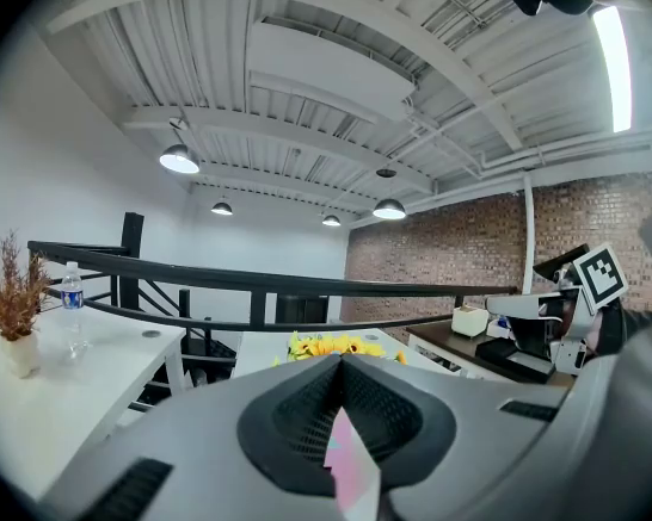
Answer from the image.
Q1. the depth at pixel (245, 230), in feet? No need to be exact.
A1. The z-distance from the camera to pixel (245, 230) is 17 feet.

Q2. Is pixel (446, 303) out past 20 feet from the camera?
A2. no

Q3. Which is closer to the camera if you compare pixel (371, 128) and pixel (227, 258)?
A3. Of pixel (371, 128) and pixel (227, 258), the one in front from the camera's view is pixel (371, 128).

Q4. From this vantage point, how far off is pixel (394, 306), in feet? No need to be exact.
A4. Pixel (394, 306) appears at a camera distance of 13 feet.

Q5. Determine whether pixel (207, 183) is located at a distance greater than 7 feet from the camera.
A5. yes

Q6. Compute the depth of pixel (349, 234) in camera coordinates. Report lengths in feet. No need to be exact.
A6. The distance between the lens and pixel (349, 234) is 21 feet.

